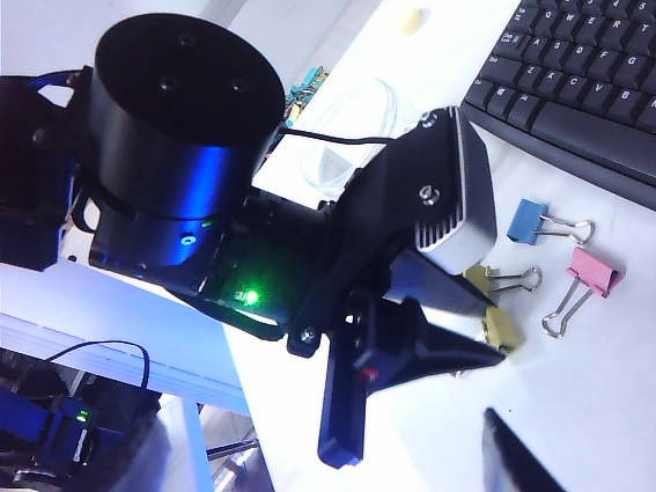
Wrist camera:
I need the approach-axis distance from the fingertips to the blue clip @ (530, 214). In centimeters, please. roughly 21.2 centimeters
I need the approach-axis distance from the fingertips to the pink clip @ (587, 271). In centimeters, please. roughly 16.2 centimeters
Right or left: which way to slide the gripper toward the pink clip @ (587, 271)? right
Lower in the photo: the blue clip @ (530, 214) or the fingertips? the fingertips
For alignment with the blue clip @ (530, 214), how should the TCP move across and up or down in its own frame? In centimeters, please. 9.8 centimeters right; 8.7 centimeters down
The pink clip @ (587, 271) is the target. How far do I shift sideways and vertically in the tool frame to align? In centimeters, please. 11.7 centimeters right; 9.0 centimeters down
